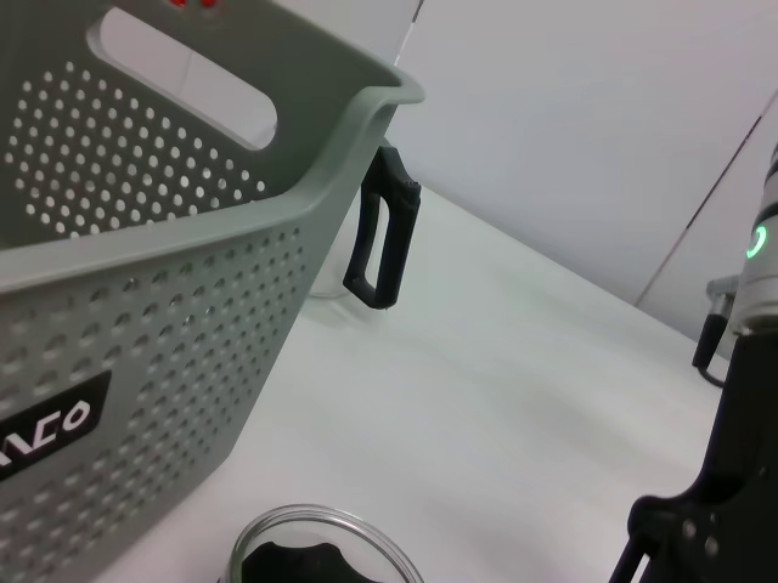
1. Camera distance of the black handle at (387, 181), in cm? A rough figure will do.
48 centimetres.
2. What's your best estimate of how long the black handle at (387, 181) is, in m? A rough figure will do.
0.10 metres.
